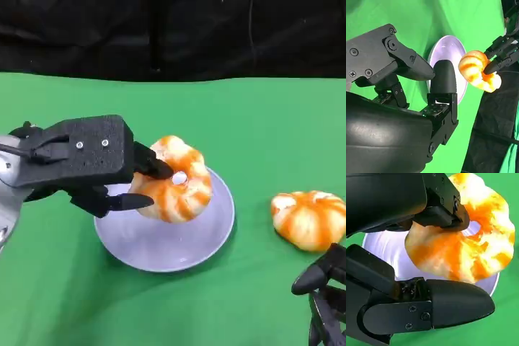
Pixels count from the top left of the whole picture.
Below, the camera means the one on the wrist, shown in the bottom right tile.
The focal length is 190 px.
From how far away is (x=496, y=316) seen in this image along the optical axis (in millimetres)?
282

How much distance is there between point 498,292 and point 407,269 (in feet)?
0.470

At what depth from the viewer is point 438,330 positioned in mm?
262

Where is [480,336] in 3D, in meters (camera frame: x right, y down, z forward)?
(0.066, 0.108, 0.267)

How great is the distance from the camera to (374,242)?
0.926ft

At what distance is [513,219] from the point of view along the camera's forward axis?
14.20 inches

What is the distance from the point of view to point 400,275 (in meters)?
0.278

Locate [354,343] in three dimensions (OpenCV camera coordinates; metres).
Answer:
(-0.098, 0.106, 0.239)

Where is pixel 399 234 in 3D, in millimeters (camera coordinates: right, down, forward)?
(-51, -39, 302)

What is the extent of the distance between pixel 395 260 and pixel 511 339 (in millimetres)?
202

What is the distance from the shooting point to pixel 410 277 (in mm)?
280

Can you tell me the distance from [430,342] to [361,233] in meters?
0.192

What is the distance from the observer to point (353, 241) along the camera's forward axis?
29.3 cm

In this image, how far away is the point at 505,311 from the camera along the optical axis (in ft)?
0.942

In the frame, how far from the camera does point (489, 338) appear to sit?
26.8 cm
